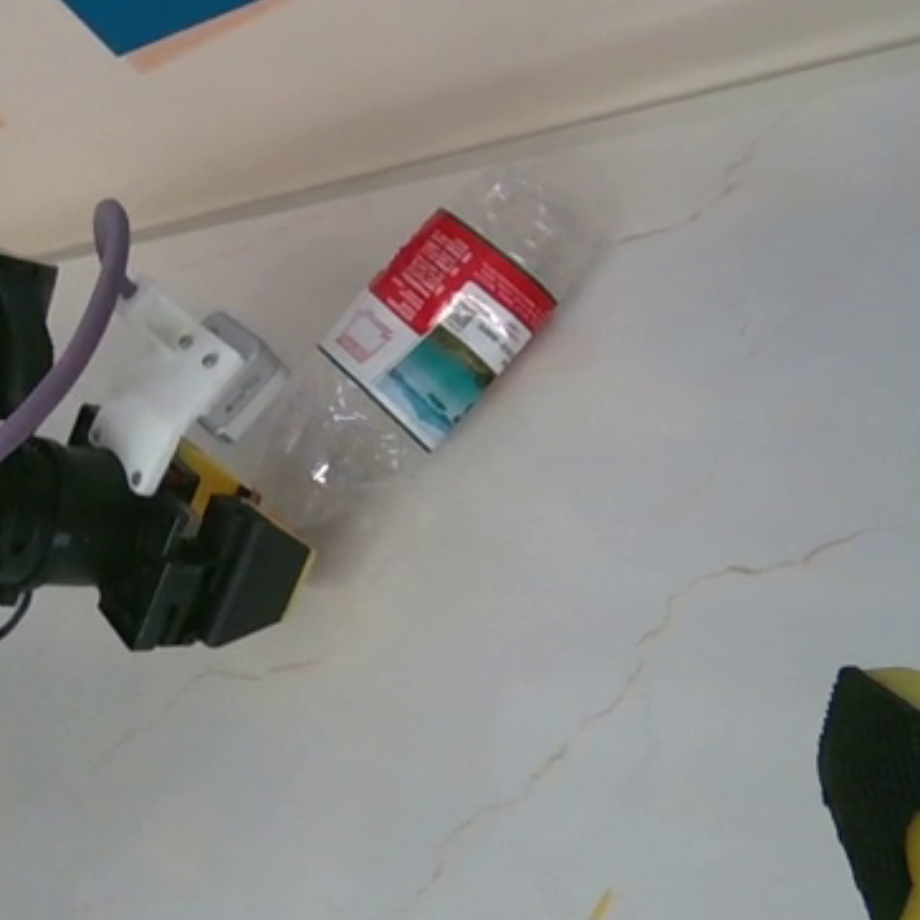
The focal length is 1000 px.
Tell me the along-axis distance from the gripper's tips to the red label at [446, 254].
~0.362 m
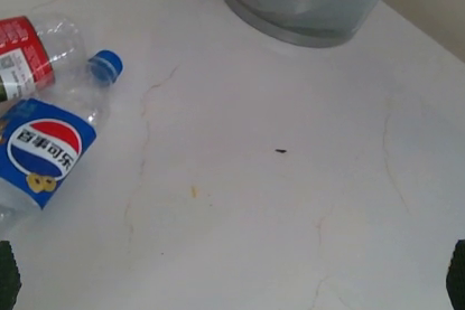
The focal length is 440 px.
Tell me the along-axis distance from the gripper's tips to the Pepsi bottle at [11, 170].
~0.180 m
